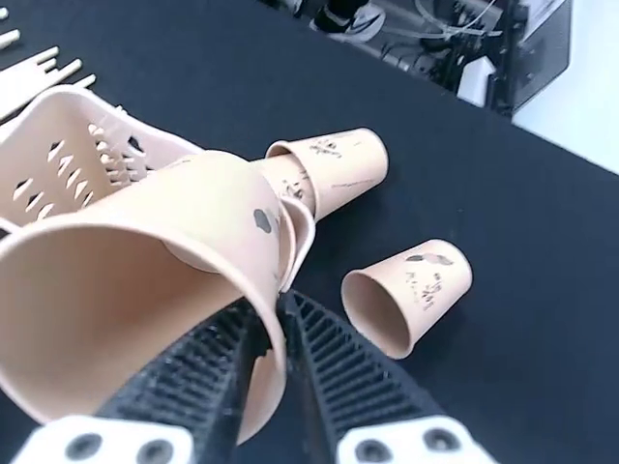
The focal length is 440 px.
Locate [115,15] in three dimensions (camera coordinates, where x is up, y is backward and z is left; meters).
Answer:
(0.184, -0.388, 0.166)

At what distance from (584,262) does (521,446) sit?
179 millimetres

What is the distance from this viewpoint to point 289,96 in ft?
1.31

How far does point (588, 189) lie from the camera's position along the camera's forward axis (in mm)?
440

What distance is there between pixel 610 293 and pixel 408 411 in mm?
418

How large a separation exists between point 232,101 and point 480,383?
0.31 m

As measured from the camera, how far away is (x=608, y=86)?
2.350 ft

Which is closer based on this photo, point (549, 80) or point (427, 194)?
point (427, 194)

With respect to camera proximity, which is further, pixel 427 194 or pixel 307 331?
pixel 427 194

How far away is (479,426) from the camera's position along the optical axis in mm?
346

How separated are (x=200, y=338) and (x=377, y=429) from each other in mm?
47

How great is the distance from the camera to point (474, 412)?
349 millimetres

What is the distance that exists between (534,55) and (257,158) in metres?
0.84

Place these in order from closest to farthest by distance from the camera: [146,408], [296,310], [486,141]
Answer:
[146,408], [296,310], [486,141]

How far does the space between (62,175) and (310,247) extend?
0.614ft

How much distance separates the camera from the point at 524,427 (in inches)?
13.93

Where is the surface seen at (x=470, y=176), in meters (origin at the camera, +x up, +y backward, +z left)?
(0.046, -0.414, -0.156)

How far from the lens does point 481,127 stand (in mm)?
435

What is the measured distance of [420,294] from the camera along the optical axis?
30.5 centimetres

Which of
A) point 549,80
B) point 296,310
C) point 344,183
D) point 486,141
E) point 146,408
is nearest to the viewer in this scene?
point 146,408

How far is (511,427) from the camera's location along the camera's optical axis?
35.1 cm

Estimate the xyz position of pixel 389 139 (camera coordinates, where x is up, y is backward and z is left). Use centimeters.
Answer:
(8.0, -40.8, -7.9)
